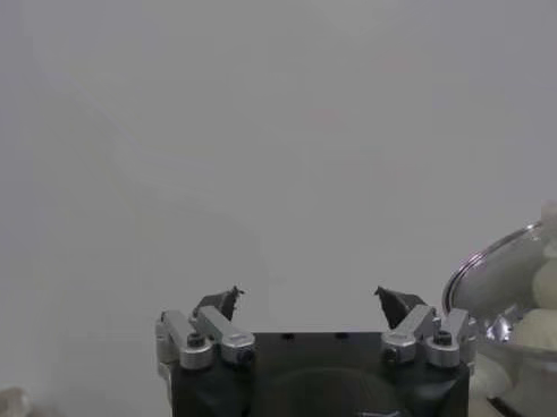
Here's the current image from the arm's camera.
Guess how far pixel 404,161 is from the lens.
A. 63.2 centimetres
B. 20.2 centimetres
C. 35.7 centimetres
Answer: A
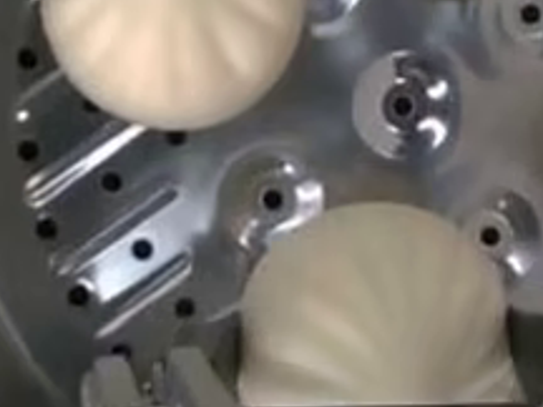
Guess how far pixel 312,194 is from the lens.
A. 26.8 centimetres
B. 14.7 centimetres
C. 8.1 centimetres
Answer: A
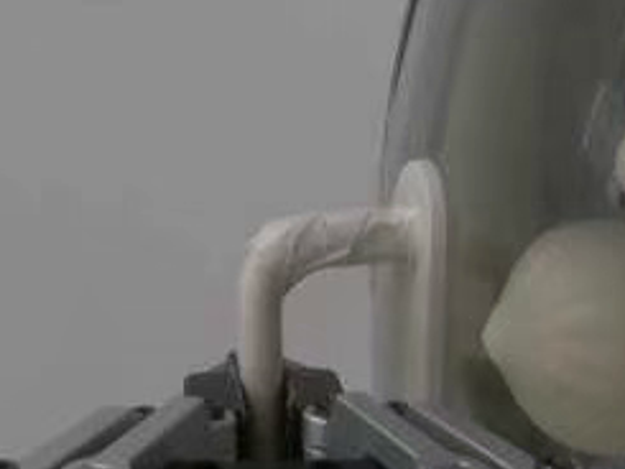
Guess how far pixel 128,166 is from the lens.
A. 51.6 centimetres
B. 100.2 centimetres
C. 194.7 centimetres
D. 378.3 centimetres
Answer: A
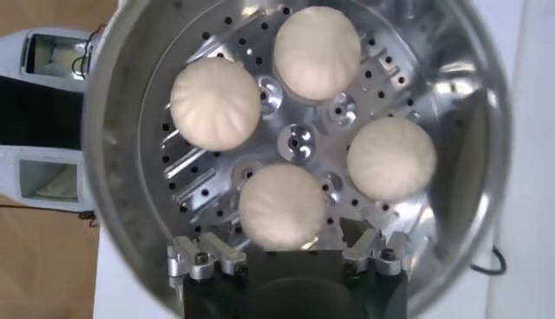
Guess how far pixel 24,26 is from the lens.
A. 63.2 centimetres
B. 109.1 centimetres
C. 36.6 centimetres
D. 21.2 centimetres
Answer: B
